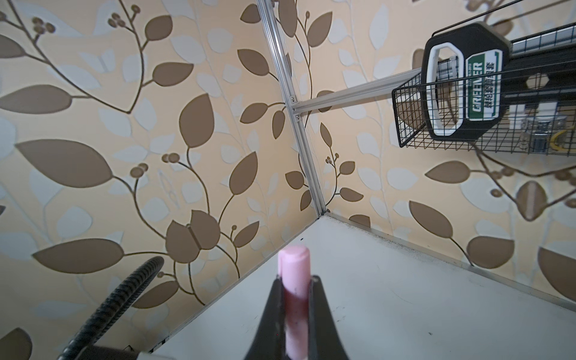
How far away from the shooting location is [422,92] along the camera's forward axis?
28.2cm

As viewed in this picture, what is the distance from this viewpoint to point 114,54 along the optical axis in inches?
18.89

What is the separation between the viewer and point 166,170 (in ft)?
1.847

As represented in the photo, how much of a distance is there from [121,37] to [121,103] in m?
0.145

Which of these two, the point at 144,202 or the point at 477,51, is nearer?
the point at 477,51

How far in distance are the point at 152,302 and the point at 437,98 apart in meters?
0.806

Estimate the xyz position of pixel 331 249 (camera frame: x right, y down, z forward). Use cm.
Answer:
(11.9, 22.5, 65.4)

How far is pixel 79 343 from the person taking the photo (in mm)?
109

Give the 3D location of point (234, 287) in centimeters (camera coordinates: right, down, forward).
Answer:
(-19.1, 33.2, 63.5)

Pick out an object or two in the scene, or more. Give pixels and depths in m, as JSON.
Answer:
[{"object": "pink cap", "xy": [294, 265], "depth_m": 0.082}]

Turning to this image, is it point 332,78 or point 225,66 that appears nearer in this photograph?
point 332,78

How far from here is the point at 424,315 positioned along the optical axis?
40.7 cm

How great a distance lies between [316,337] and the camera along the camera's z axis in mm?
58

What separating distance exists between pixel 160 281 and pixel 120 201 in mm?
242

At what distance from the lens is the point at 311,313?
0.069m

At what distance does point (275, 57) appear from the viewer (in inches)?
27.85

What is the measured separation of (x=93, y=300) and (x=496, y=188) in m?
0.939
